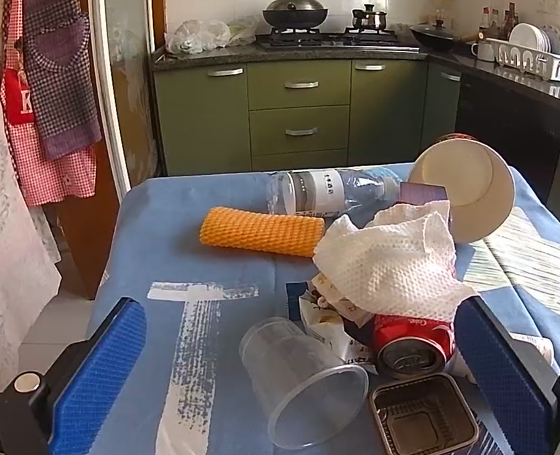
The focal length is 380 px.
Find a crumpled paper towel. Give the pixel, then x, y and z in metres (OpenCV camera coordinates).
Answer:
(390, 261), at (0.083, 0.027, 0.276)

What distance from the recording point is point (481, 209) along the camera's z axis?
0.40 m

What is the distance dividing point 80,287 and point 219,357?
132.3 centimetres

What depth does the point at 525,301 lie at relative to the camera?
0.33m

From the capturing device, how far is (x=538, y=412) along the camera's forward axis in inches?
2.32

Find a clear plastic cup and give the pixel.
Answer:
(304, 384)

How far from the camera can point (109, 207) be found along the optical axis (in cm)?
112.3

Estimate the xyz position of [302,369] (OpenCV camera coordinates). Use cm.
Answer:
(1.3, 8.7, 22.0)

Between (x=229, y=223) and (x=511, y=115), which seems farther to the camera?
(x=511, y=115)

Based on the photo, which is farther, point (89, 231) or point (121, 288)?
point (89, 231)

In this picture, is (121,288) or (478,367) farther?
(121,288)

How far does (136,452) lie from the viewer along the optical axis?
0.23 m

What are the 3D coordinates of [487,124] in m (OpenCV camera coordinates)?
(0.788, -0.381, 1.238)

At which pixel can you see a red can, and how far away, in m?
(412,344), 0.260 m

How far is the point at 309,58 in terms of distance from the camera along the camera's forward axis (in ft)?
4.92

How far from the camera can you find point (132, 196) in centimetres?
53.4

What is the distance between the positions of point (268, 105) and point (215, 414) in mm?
1482

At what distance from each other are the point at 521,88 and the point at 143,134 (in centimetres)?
138.2

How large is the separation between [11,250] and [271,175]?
79.5 cm

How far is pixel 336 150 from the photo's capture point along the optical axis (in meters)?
1.74
